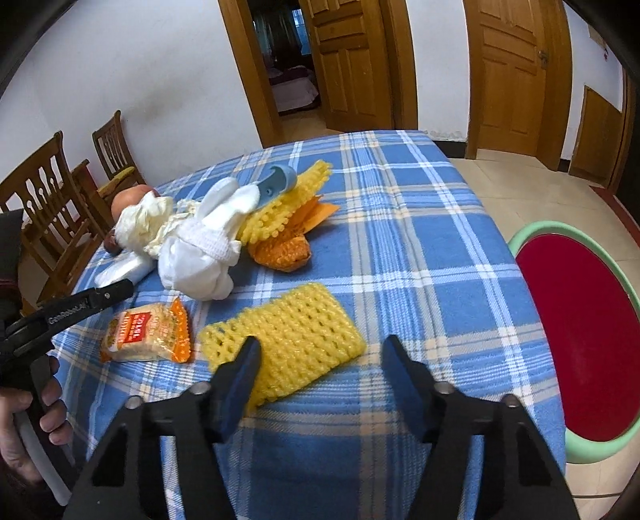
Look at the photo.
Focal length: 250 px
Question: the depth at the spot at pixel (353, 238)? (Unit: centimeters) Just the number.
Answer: 18.0

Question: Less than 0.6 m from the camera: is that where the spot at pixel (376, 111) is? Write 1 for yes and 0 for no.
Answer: 0

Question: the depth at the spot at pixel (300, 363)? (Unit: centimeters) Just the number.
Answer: 11.6

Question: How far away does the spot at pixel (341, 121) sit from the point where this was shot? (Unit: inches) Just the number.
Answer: 70.7

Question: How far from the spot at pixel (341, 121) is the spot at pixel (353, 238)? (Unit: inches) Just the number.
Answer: 82.2

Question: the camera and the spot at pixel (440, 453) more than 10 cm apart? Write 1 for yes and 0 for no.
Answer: 0

